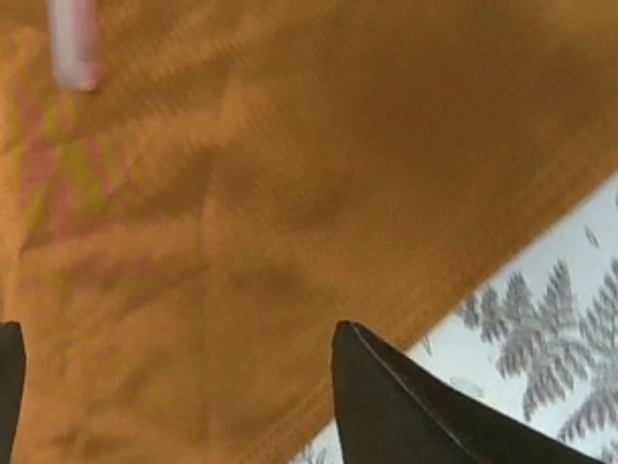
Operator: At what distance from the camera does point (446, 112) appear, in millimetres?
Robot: 233 mm
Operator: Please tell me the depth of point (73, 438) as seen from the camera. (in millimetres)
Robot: 282 mm
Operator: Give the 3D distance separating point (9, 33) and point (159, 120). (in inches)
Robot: 2.5 in
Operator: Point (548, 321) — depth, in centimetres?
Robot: 23.8 cm
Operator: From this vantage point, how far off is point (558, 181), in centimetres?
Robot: 22.9 cm
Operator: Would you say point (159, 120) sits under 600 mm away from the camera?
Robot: Yes
